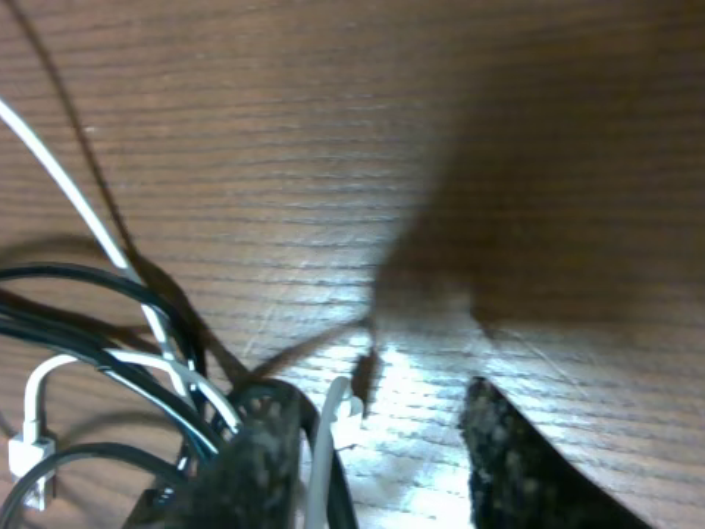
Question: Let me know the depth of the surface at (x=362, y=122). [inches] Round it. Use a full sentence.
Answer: From where the picture was taken, the surface at (x=362, y=122) is about 4 in away.

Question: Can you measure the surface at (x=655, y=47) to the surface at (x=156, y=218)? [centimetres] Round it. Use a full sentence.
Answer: The segment joining the surface at (x=655, y=47) and the surface at (x=156, y=218) has a length of 13 cm.

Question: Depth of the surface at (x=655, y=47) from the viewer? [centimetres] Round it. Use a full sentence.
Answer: Relative to the camera, the surface at (x=655, y=47) sits at a depth of 9 cm.

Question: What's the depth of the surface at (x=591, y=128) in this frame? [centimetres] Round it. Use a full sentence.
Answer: Looking through the camera, the surface at (x=591, y=128) is about 10 cm away.

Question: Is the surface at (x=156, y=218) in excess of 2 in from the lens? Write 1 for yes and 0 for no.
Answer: 1

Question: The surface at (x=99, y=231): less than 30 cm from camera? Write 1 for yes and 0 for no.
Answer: 1

